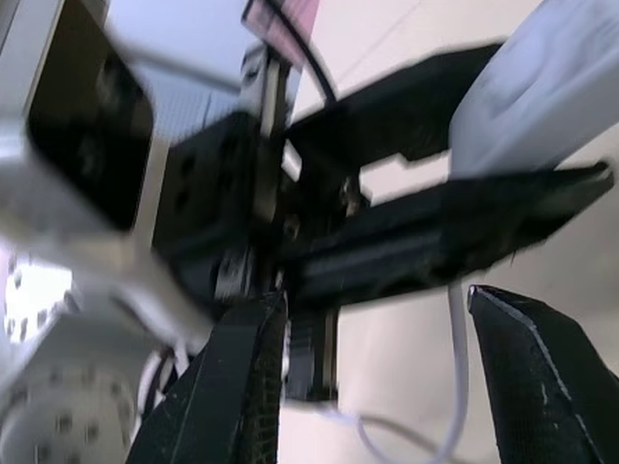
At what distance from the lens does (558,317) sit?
0.078 meters

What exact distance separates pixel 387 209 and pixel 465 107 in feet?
0.094

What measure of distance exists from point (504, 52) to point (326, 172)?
0.194 feet

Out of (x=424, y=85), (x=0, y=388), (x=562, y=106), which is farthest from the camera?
(x=0, y=388)

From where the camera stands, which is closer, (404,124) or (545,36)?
(545,36)

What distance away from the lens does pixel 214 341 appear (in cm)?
7.7

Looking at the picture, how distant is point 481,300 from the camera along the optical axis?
0.103 metres

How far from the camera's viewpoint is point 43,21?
105 mm

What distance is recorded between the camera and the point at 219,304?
0.148 meters

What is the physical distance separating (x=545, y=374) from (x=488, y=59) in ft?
0.264

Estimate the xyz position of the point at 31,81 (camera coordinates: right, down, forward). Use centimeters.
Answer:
(-4.9, -2.6, 9.8)

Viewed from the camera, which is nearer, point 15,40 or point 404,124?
point 15,40

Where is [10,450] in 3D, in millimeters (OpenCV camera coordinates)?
(-102, 75, 184)

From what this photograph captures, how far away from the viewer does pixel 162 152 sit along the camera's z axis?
151mm

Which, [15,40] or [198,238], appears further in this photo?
[198,238]

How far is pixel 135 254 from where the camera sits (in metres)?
0.133

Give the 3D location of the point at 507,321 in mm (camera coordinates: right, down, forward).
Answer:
(32, 14, 87)

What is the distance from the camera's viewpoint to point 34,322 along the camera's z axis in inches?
7.19

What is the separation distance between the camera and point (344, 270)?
130 mm

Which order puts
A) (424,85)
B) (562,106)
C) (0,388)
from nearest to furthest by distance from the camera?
(562,106) → (424,85) → (0,388)

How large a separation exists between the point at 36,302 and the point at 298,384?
0.320 feet

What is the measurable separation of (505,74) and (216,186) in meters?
0.072

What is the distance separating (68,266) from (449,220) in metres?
0.088
